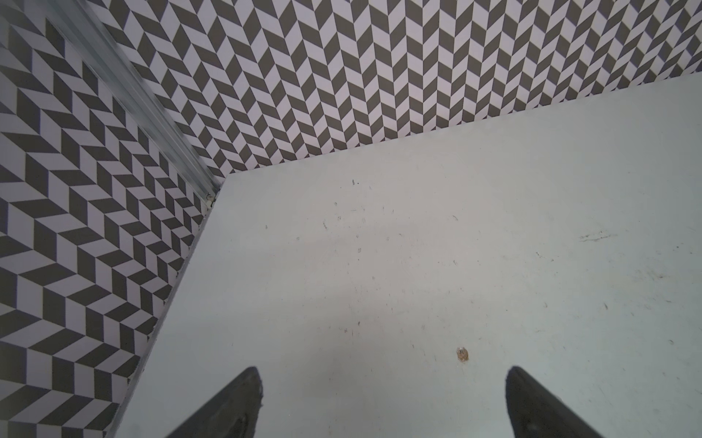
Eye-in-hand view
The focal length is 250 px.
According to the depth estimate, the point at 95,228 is 0.292m from the camera.
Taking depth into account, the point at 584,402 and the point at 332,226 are 0.299m apart.
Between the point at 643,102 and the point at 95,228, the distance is 0.845m.
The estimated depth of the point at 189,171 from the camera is 0.443m.
